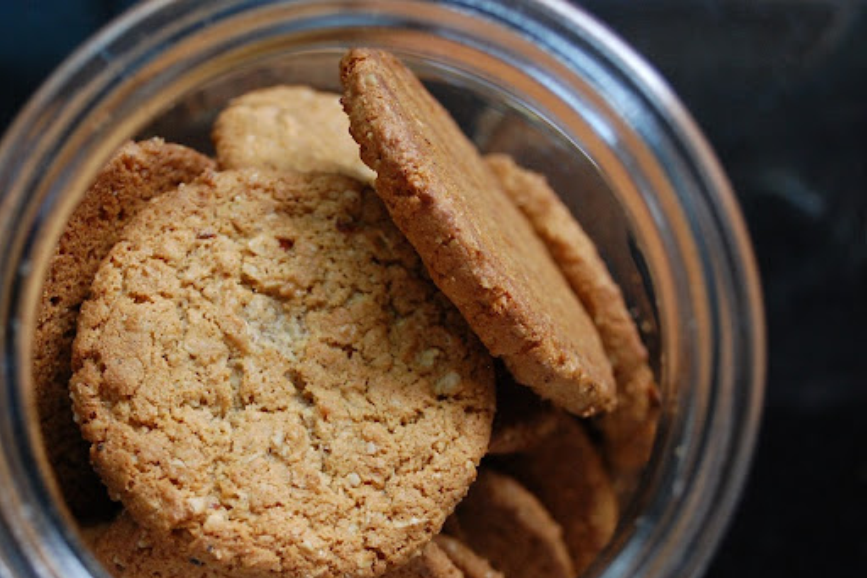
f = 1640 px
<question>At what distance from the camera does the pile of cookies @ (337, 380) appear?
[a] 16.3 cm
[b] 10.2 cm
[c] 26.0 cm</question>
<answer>[c] 26.0 cm</answer>
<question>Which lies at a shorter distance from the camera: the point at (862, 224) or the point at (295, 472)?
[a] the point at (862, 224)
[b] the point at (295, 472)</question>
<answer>[b] the point at (295, 472)</answer>
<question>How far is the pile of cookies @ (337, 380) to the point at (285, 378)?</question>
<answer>0.8 cm</answer>
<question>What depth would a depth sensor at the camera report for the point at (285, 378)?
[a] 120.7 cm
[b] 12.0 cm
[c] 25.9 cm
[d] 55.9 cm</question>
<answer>[c] 25.9 cm</answer>
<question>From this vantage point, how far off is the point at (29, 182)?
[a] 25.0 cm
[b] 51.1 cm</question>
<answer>[a] 25.0 cm</answer>
